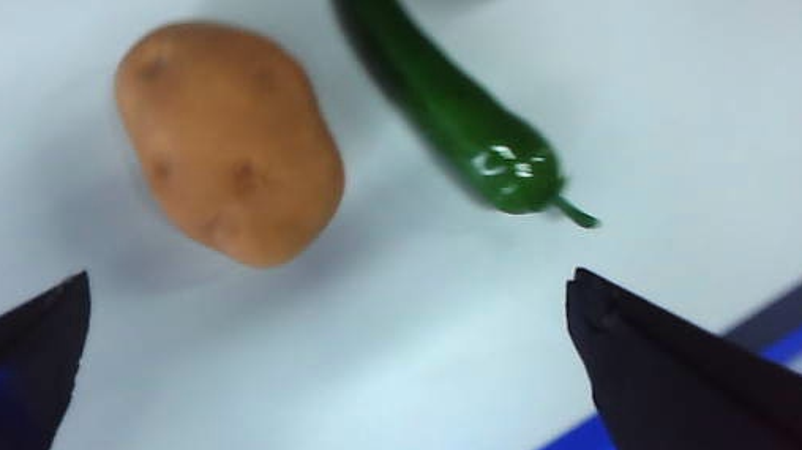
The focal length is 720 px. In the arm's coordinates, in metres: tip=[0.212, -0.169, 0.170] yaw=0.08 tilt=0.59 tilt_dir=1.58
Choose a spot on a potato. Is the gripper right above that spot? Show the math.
Potato: at (232, 142)
Going straight down, the gripper lands at: (313, 307)
Offset right in the picture ≈ -0.026 m
Offset up in the picture ≈ 0.048 m
Picture right, in the arm's axes = (cos(yaw), sin(yaw)) = (cos(0.08), sin(0.08)) = (0.997, 0.080)
Picture up, in the arm's axes = (-sin(yaw), cos(yaw)) = (-0.080, 0.997)
Move = offset right * picture right + offset up * picture up = -0.026 * (0.997, 0.080) + 0.048 * (-0.080, 0.997) = (-0.030, 0.046) m
Goal = tip + move = (0.212, -0.169) + (-0.030, 0.046) = (0.182, -0.123) m
Distance to move = sqrt((-0.030)^2 + 0.046^2) = 0.055 m
Lined up (within 0.02 m)? 0.055 >= 0.02, so no
